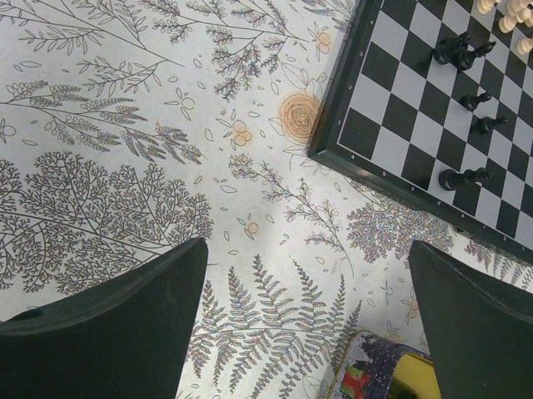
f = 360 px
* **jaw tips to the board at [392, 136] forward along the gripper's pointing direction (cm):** 15.0
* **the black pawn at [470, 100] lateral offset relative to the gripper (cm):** 14.9 right
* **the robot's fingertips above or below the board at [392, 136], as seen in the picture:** below
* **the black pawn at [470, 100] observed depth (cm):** 33.5
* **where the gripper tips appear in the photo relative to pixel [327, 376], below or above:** above
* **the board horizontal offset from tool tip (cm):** 6.6 right
